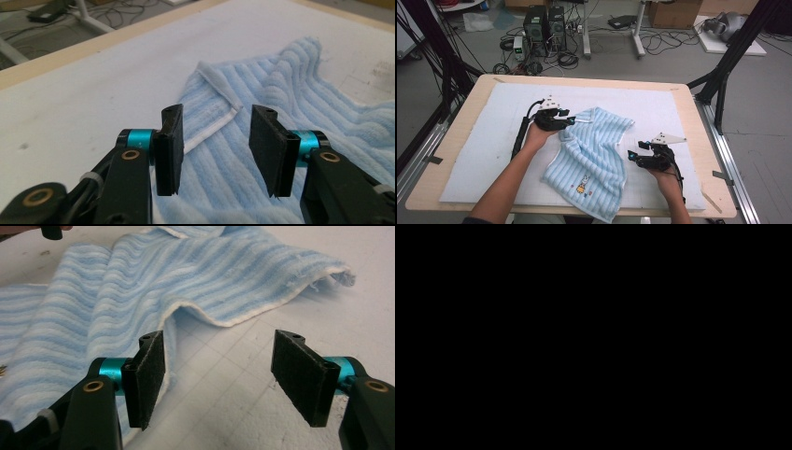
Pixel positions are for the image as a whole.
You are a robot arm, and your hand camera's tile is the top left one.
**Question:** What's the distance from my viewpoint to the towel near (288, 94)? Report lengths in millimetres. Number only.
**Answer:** 224

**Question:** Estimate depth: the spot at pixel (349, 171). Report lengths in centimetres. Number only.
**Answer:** 6.1

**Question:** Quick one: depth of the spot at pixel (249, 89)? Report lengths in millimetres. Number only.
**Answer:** 234

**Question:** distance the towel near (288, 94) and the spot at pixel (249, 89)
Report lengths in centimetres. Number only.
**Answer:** 4.3

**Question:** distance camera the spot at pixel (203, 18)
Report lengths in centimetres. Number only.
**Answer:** 35.9

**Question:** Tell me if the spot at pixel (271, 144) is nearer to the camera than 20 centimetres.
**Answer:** Yes

